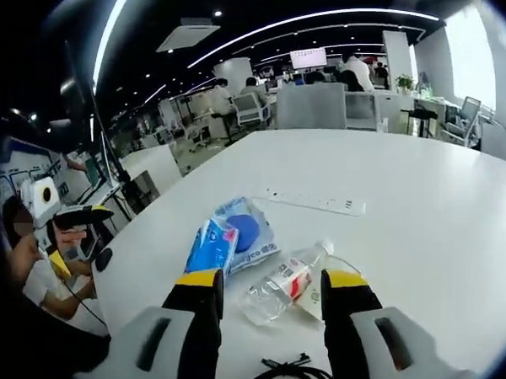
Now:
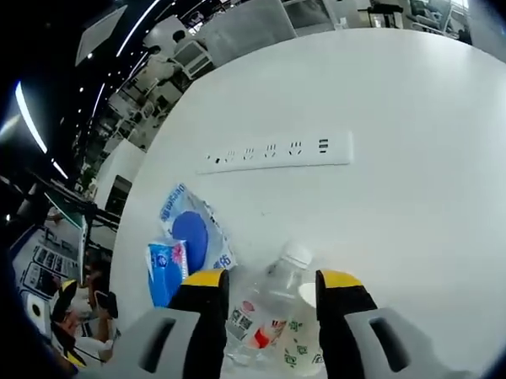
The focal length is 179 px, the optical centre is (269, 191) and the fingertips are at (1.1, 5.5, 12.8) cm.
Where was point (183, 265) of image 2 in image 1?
[233, 243]
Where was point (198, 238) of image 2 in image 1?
[250, 232]
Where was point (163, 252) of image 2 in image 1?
[216, 231]
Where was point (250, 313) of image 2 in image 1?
[294, 266]
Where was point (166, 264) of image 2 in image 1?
[215, 239]
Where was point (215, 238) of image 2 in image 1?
[267, 234]
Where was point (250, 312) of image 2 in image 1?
[294, 265]
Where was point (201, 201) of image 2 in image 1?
[260, 211]
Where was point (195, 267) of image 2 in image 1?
[240, 248]
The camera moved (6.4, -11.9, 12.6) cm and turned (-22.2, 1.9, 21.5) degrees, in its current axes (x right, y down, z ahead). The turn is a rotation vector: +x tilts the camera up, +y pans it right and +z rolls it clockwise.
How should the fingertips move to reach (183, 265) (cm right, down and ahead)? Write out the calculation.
Same point in image 1: (233, 243)
Lens distortion: too large to triangulate
Estimated depth ≈ 23.1 cm
Right of the camera ≈ -13.0 cm
Down from the camera ≈ 11.3 cm
Offset = (right, down, depth) − fingertips = (-13.0, 11.3, 23.1) − (1.1, 5.5, 12.8) = (-14.1, 5.8, 10.3) cm
Between the fingers? no
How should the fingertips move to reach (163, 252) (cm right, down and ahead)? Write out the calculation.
Same point in image 1: (216, 231)
Lens distortion: too large to triangulate
Estimated depth ≈ 24.7 cm
Right of the camera ≈ -17.7 cm
Down from the camera ≈ 10.2 cm
Offset = (right, down, depth) − fingertips = (-17.7, 10.2, 24.7) − (1.1, 5.5, 12.8) = (-18.8, 4.7, 11.9) cm
Between the fingers? no
